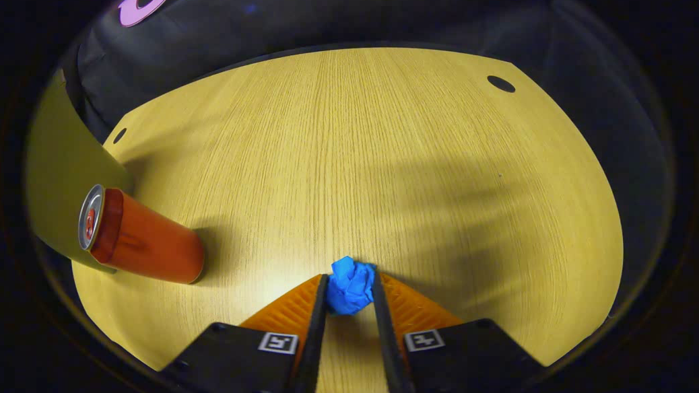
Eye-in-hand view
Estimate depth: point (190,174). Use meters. About 0.216 meters.
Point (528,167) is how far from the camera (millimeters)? About 197 millimeters.
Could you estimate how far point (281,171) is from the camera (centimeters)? About 20.7 centimeters.
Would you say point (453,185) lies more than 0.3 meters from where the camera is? No.
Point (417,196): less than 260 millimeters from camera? Yes.
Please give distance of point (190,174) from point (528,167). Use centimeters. About 40.2 centimeters.
